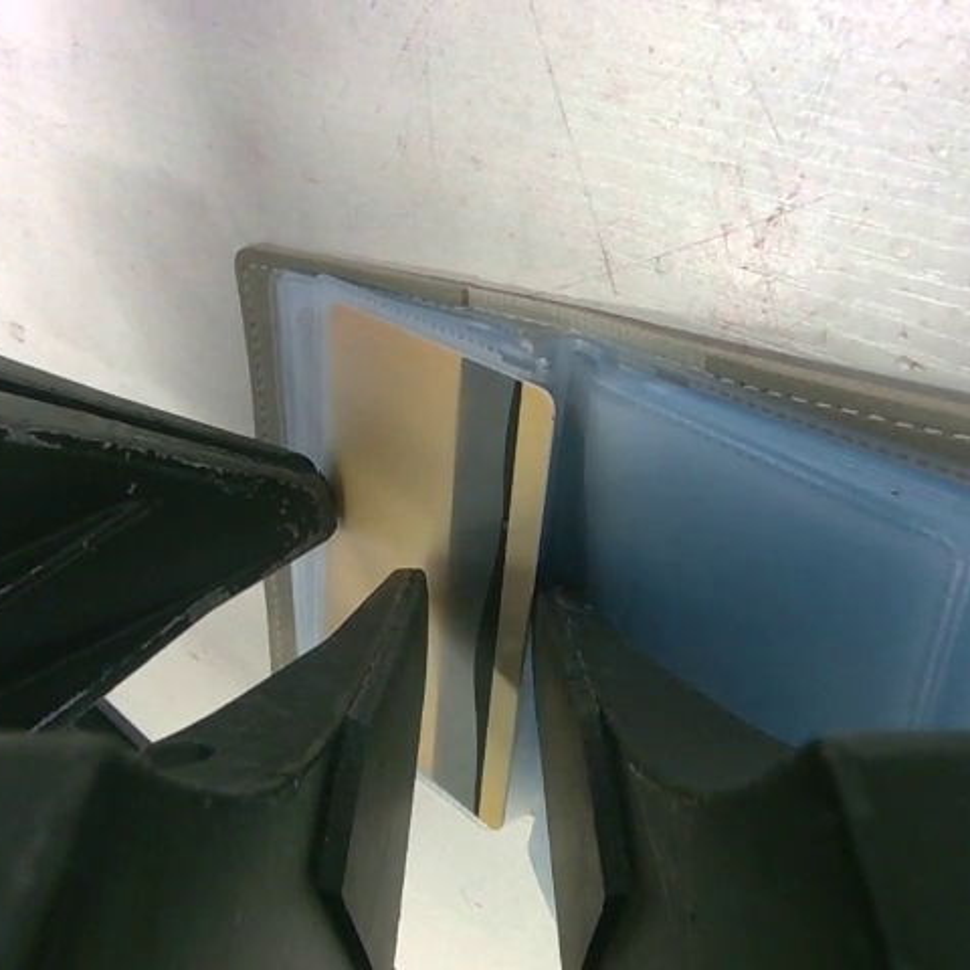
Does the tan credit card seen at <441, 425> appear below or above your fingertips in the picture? Above.
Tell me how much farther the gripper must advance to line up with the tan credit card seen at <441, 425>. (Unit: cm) 1.7
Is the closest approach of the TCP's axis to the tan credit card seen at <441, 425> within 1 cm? No.
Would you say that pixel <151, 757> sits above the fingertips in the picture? No.
